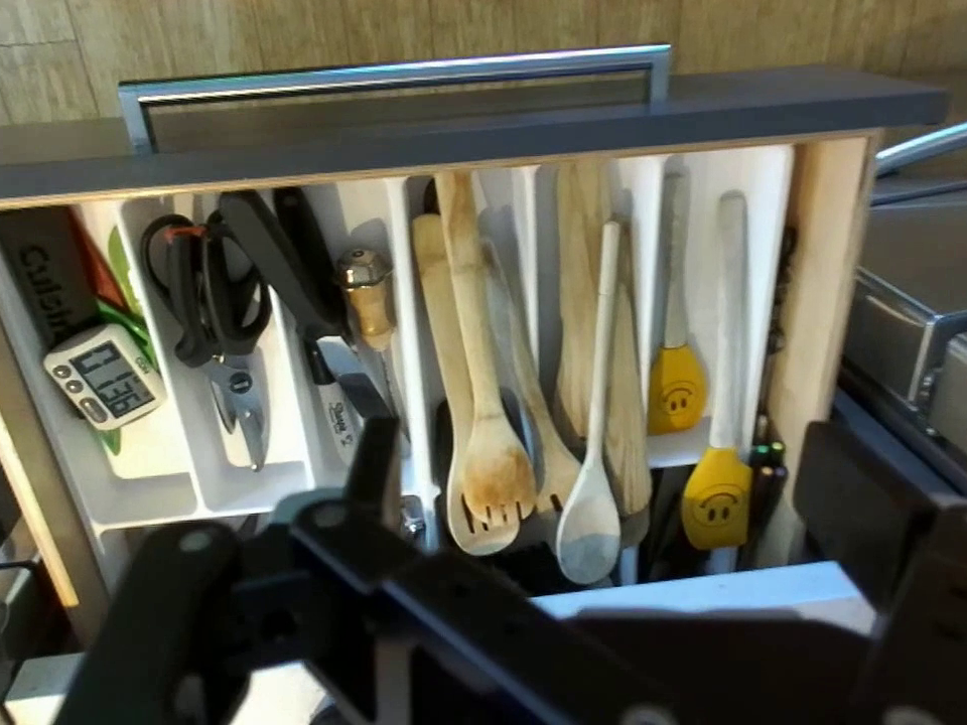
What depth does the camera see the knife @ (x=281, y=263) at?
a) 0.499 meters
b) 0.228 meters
a) 0.499 meters

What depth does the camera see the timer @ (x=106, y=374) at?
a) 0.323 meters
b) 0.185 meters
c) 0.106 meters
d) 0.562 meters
d) 0.562 meters

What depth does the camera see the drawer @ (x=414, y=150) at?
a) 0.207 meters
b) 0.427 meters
b) 0.427 meters

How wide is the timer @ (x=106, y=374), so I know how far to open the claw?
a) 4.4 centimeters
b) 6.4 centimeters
b) 6.4 centimeters

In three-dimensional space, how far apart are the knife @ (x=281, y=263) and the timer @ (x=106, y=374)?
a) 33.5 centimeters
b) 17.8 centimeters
b) 17.8 centimeters

